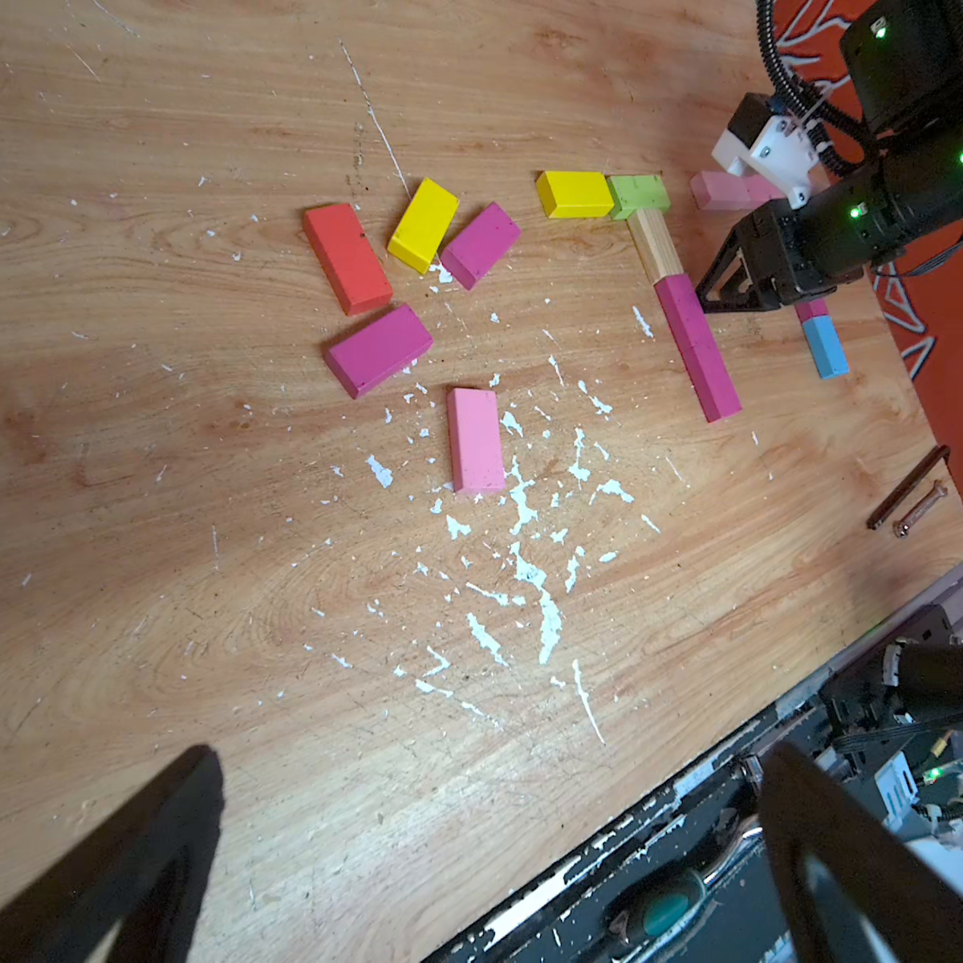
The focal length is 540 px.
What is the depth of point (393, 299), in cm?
34.5
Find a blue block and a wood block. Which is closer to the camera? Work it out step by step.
Blue block: pixel (822, 335), depth ≈ 52.6 cm
Wood block: pixel (335, 232), depth ≈ 32.4 cm
Depths: 32.4 < 52.6
Closer: wood block
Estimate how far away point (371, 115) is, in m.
0.373
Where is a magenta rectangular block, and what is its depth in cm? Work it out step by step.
Position in the image: (394, 339)
Edges: (337, 377), (421, 321)
Size in the image = √((421 - 337)² + (377 - 321)²) = 101 px
Real size ≈ 6.2 cm
Depth = focal length × real size / size in the image = 540 × 6.2 / 101 = 33.1 cm
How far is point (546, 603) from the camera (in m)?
0.341
